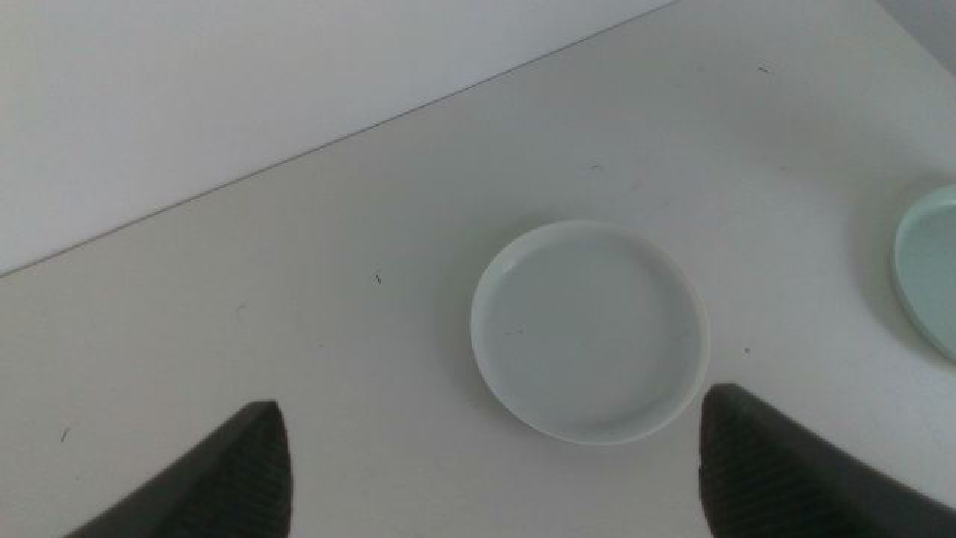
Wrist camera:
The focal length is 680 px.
Euclidean distance the white bowl seen at (589, 320) to the pale mint green bowl seen at (923, 247)	12.0 in.
the white bowl seen at (589, 320) width across	7.5 in.
